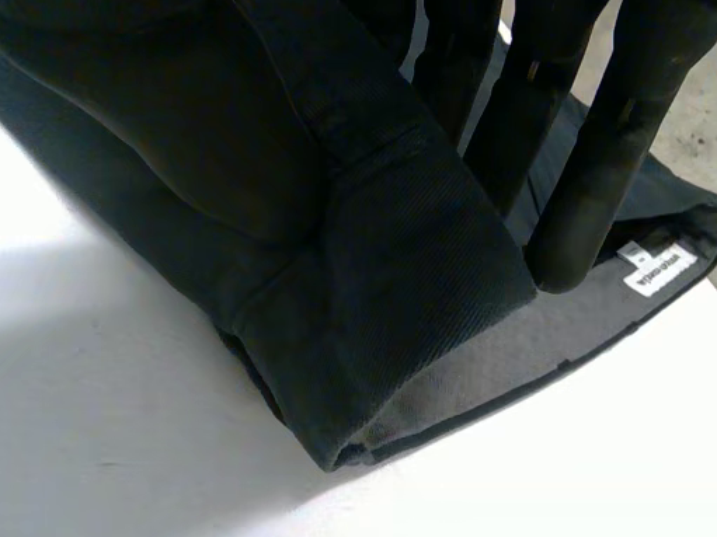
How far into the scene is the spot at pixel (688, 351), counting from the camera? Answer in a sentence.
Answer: From the lens, the spot at pixel (688, 351) is about 36.7 cm away.
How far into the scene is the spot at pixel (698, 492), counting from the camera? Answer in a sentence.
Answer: From the lens, the spot at pixel (698, 492) is about 25.7 cm away.
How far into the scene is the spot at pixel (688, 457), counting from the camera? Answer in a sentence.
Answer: From the lens, the spot at pixel (688, 457) is about 27.1 cm away.
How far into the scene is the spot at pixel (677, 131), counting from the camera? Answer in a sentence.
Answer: From the lens, the spot at pixel (677, 131) is about 56.6 cm away.
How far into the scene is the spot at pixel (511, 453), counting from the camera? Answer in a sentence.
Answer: From the lens, the spot at pixel (511, 453) is about 19.0 cm away.
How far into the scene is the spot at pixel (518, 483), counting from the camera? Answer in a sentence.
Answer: From the lens, the spot at pixel (518, 483) is about 18.4 cm away.
